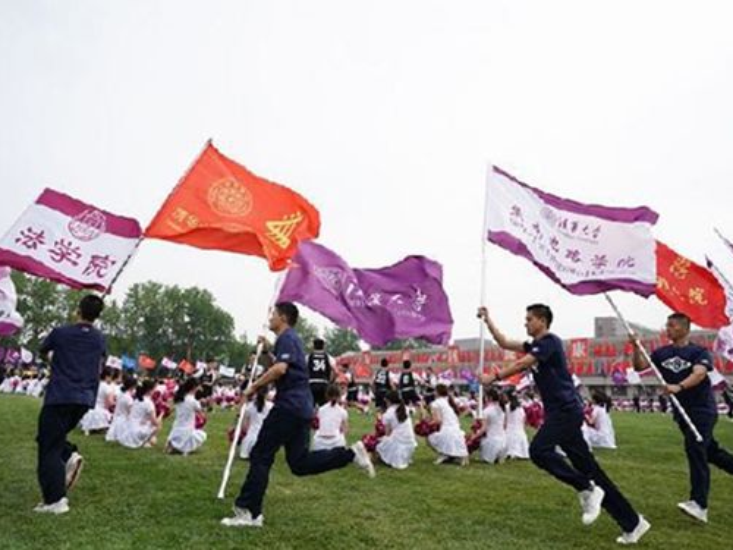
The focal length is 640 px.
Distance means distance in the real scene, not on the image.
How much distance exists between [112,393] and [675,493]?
13.0 metres

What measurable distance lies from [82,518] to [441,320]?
8.58 metres

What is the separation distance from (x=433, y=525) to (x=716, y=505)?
12.8 feet

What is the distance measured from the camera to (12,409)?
855 inches

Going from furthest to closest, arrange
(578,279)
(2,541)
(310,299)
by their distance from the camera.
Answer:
(310,299) → (578,279) → (2,541)

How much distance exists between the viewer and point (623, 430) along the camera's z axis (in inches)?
889

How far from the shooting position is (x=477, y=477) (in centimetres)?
1019

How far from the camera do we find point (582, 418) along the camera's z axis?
20.4 feet

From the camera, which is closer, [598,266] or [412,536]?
[412,536]

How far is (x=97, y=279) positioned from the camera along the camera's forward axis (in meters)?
8.74

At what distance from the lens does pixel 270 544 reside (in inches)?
208

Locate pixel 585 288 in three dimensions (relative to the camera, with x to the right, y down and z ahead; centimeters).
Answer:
(303, 18, 883)

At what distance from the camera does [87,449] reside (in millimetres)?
12353

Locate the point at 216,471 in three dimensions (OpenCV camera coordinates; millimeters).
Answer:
(-2281, 2981, 9641)

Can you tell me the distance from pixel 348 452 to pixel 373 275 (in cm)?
696

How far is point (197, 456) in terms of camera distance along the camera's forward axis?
37.6 feet

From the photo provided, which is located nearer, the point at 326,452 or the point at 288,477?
the point at 326,452

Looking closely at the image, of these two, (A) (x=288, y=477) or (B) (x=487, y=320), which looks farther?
(A) (x=288, y=477)

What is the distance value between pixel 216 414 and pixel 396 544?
20.4m

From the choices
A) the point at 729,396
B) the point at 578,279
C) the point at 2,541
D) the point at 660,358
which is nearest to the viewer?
the point at 2,541

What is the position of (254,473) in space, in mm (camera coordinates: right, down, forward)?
(-1058, 1867, 5997)

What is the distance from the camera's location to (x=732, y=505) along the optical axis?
25.8 feet

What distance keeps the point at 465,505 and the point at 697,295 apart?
7.66 meters
